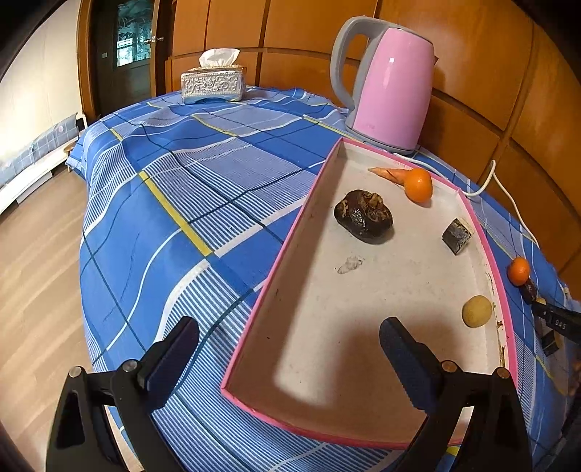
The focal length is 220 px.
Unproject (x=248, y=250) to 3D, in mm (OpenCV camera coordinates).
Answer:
(-28, -1, 154)

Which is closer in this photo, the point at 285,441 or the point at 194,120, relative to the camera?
the point at 285,441

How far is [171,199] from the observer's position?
0.18 meters

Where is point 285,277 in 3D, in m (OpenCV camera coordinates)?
(-0.002, 0.016, 0.141)

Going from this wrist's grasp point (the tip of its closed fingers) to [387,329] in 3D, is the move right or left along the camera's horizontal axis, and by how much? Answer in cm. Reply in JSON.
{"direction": "right", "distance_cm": 5.0}

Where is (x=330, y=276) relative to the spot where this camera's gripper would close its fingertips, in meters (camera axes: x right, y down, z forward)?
(0.028, -0.018, 0.017)

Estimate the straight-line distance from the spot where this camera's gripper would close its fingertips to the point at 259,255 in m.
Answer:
0.04

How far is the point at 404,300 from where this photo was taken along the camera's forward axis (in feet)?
0.47

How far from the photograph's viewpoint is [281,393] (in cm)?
9.6

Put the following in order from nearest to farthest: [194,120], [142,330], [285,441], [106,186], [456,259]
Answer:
1. [285,441]
2. [142,330]
3. [456,259]
4. [106,186]
5. [194,120]

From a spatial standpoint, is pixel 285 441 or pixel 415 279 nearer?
pixel 285 441

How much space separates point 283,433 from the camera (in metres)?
0.10

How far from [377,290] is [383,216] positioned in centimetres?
5.9

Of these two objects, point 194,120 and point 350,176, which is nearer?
point 350,176

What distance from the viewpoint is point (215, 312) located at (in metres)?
0.13

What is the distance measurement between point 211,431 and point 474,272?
0.26 metres

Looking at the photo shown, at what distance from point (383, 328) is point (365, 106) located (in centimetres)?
35.6

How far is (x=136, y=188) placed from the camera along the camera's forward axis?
0.19 metres

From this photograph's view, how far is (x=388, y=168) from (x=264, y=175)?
161 millimetres

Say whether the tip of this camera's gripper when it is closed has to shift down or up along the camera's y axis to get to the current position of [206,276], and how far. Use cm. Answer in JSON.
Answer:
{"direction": "up", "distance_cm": 1.9}

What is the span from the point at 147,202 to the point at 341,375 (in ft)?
0.69

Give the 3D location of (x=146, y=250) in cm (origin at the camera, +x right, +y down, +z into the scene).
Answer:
(-11.7, -0.1, 15.6)

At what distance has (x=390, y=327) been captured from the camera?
0.10 meters

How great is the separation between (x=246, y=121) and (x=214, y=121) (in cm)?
6.1

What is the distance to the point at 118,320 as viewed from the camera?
0.15 meters

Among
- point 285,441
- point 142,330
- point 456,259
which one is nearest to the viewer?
point 285,441

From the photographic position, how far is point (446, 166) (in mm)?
367
